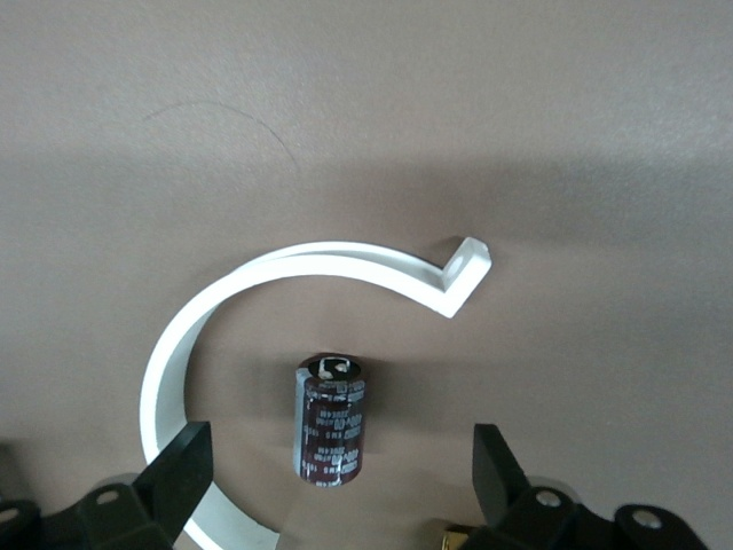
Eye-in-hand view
Q: is the capacitor @ x=332, y=419 over 6 cm wide
Return a boolean.
A: False
Q: How far away does the capacitor @ x=332, y=419 sit from the point where this was shot, in centimetres? Just the number.
A: 17.0
Q: The capacitor @ x=332, y=419 length, in centimetres? Just the number.
A: 5.2
